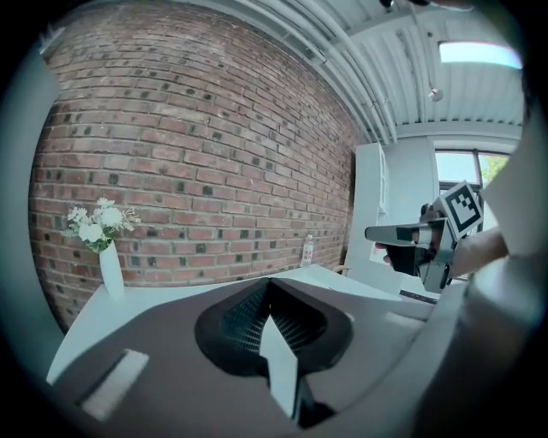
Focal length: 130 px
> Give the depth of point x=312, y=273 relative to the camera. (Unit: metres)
Around 0.772 metres.
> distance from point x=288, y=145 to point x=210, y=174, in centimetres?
Around 47.7 centimetres.
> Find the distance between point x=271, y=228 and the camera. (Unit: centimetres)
Around 68.6 centimetres.
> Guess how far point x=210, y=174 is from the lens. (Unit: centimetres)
Around 47.7 centimetres.
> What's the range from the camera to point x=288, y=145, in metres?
Around 0.696 metres.
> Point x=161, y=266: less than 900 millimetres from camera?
Yep.
